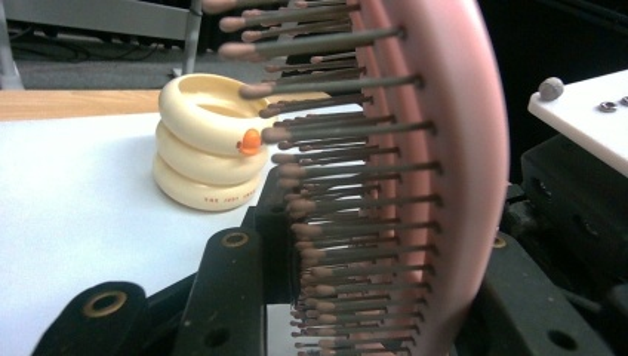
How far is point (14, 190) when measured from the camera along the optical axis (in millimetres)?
250

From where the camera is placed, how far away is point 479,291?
6.4cm

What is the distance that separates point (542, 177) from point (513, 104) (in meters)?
1.055

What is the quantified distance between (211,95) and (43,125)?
17.2cm

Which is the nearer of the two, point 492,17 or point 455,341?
point 455,341

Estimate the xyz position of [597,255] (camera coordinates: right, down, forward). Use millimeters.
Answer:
(99, 27, 111)

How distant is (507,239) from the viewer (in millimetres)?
76

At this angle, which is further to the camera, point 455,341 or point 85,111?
point 85,111

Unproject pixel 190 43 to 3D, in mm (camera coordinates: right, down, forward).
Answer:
(-642, -699, 1661)

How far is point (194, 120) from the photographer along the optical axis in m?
0.248

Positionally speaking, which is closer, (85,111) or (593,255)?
(593,255)

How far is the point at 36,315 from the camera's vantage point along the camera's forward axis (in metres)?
0.191

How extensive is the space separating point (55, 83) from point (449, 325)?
6.033ft

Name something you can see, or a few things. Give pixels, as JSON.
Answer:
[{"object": "bristles", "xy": [333, 186]}]

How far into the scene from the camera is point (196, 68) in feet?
6.622

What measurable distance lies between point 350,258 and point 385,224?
12 millimetres

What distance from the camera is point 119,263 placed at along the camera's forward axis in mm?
234

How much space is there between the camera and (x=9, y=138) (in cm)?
28.8
